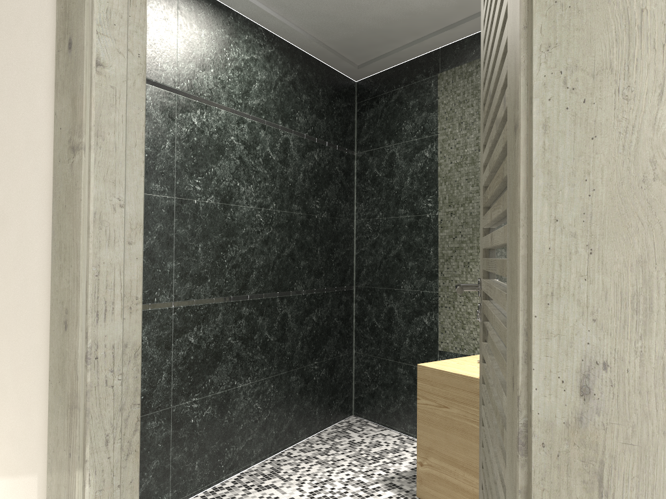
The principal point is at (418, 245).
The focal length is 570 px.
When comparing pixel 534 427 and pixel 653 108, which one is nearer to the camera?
pixel 653 108

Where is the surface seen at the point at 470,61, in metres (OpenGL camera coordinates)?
(0.35, 1.22, -3.77)

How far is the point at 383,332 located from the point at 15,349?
118 inches

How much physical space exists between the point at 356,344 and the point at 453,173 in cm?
173

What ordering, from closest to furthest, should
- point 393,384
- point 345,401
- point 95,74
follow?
point 95,74 < point 393,384 < point 345,401

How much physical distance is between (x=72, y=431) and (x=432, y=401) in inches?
76.0

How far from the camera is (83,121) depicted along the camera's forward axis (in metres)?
1.39

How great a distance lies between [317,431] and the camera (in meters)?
4.23

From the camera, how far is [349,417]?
4.67 m

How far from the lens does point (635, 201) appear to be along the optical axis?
686mm

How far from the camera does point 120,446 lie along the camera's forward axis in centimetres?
144

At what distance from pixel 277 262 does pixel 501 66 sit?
2829 millimetres

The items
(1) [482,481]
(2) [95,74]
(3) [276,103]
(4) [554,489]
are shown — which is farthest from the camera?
(3) [276,103]

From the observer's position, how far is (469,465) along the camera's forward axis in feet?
9.26

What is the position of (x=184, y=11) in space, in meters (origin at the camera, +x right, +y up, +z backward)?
(-1.26, 1.26, -3.06)

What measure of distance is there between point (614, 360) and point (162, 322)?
2.72 meters

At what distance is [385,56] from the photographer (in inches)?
166

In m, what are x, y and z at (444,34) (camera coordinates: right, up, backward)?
(0.18, 1.40, -3.77)

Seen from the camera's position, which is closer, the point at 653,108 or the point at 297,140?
the point at 653,108

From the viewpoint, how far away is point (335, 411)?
4481mm

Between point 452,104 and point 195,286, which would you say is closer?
point 195,286

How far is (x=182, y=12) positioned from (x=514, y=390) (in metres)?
2.94

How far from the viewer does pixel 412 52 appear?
4098 millimetres
